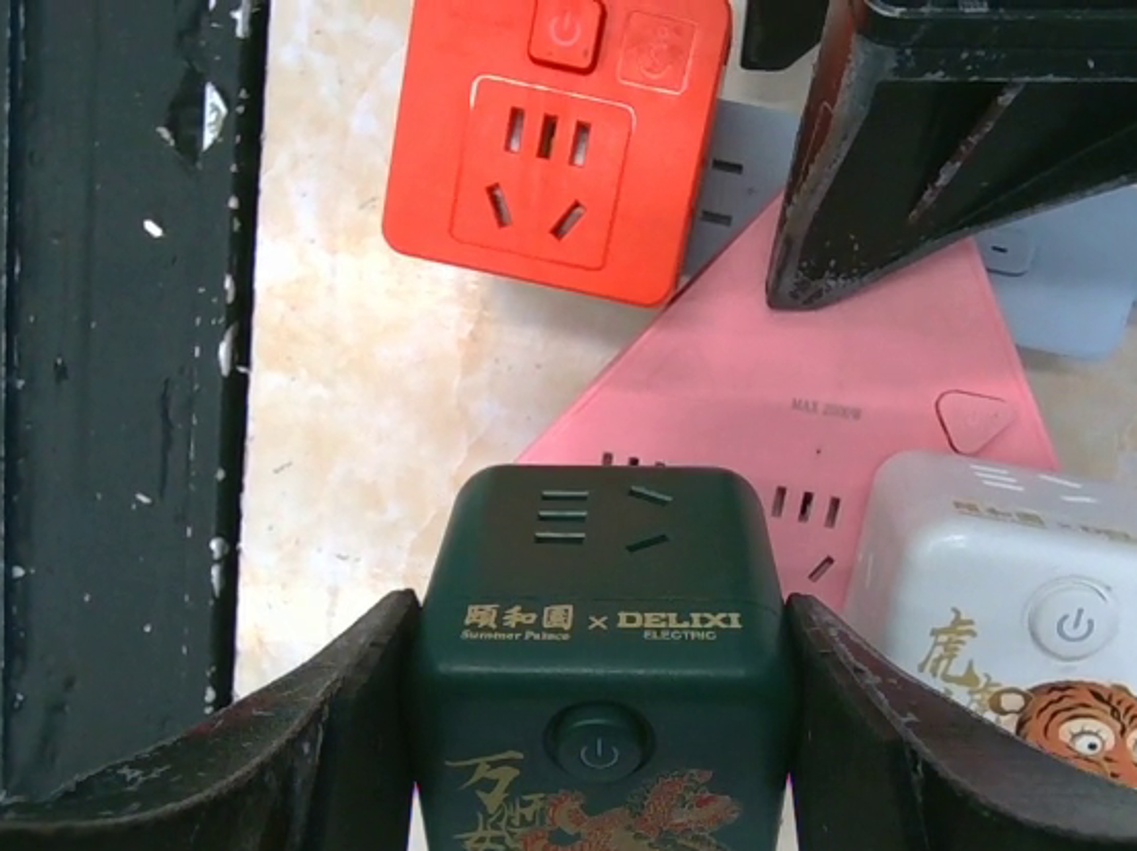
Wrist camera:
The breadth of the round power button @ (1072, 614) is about fifteen millimetres.
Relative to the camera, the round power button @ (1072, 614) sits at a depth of one hundred fifty-three millimetres.
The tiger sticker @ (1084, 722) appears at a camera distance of one hundred fifty-seven millimetres.
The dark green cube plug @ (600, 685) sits one hundred eighteen millimetres from the camera.
